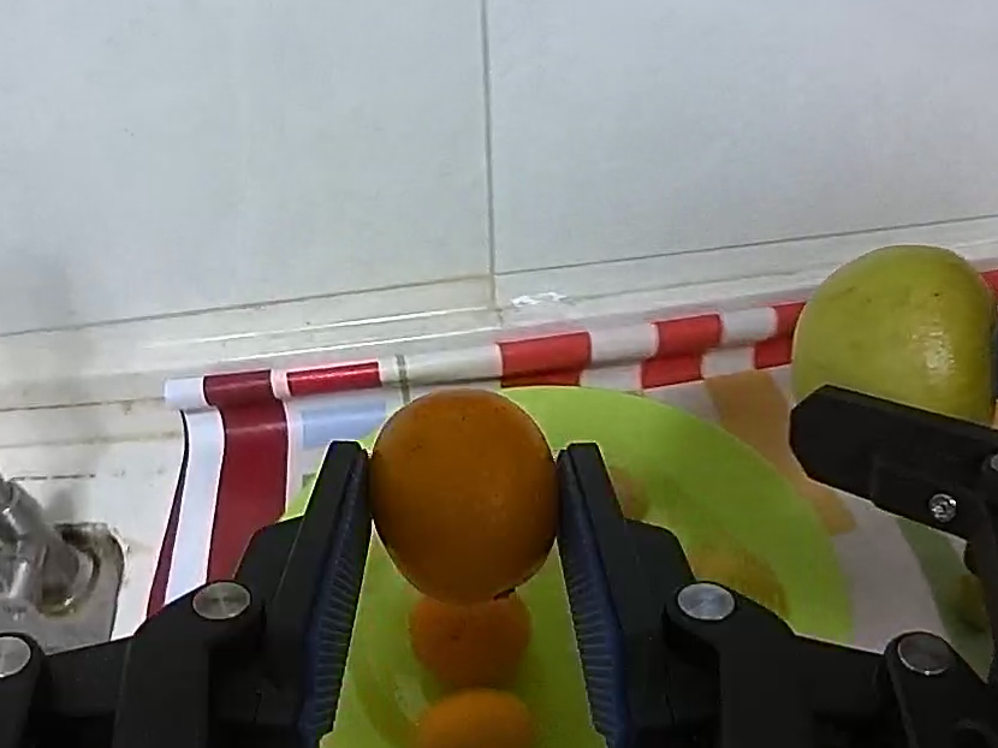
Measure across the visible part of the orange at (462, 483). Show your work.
True span: about 3.4 cm
Endpoints: (456, 389), (470, 603)
Apparent span = sqrt((470 - 456)^2 + (603 - 389)^2) = 214 px
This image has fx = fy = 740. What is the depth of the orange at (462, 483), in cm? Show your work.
Distance from the camera = focal length * true span / apparent span = 740 * 3.4 / 214 = 11.8 cm
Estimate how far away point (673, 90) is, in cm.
29.9
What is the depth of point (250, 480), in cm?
32.1
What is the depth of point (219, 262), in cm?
31.6
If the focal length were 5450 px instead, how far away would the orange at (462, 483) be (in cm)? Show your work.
Distance from the camera = focal length * true span / apparent span = 5450 * 3.4 / 214 = 86.6 cm
